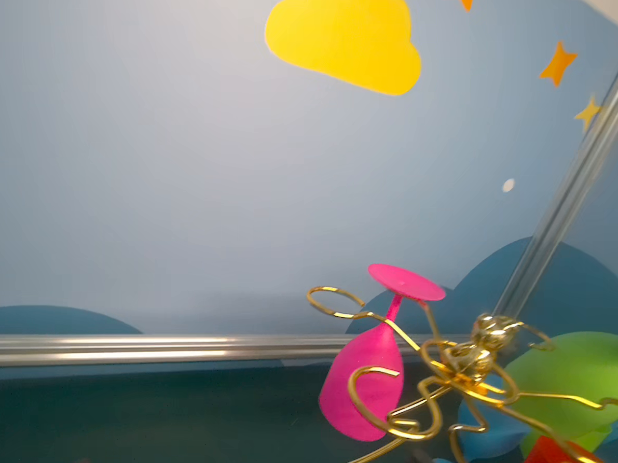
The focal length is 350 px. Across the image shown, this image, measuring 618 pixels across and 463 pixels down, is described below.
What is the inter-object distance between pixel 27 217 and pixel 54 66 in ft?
0.568

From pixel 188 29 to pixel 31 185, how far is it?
0.851ft

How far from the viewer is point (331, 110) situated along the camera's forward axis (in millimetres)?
544

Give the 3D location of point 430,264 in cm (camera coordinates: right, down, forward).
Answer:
(23.7, 6.8, 76.5)

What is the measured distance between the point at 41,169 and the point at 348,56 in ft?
1.401

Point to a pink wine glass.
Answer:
[362, 389]

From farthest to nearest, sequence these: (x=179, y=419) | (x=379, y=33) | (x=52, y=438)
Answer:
1. (x=379, y=33)
2. (x=179, y=419)
3. (x=52, y=438)

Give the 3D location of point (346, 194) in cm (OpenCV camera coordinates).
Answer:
(5.6, -5.2, 61.0)

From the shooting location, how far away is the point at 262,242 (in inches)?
22.26

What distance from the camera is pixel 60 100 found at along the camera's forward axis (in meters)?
0.377

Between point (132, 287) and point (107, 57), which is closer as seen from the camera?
point (107, 57)

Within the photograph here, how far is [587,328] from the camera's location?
0.795 meters

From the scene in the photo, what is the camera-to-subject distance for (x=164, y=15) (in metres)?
0.404

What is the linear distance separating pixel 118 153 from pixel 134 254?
0.440ft

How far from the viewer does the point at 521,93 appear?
700 millimetres

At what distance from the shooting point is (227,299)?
57.1 centimetres

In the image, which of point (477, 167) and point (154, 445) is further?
point (477, 167)

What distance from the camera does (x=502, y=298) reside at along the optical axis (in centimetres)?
91.2
